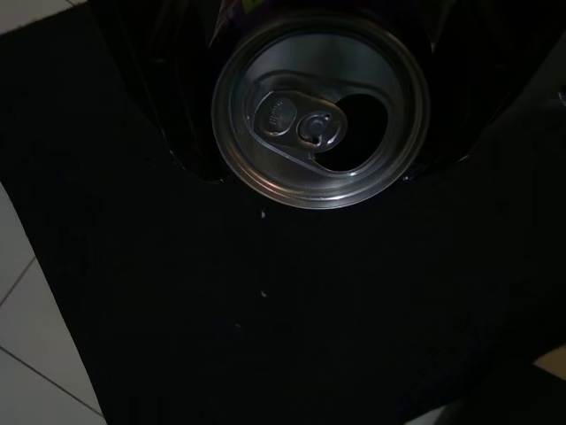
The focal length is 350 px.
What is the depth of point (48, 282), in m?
0.631
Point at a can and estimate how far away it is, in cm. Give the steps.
Pixel: (321, 102)
Edge pixels: (212, 104), (429, 104)
Size in the image = 429 - 212 = 217 px
True size ≈ 4.9 cm
Distance = focal length × true size / size in the image = 350 × 4.9 / 217 = 7.9 cm
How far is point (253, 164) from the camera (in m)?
0.091
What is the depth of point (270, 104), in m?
0.080
